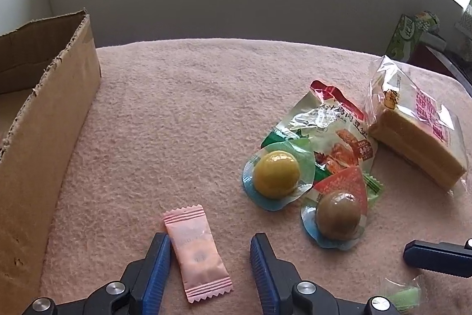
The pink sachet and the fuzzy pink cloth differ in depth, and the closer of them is the pink sachet.
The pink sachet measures 2.0 cm across.
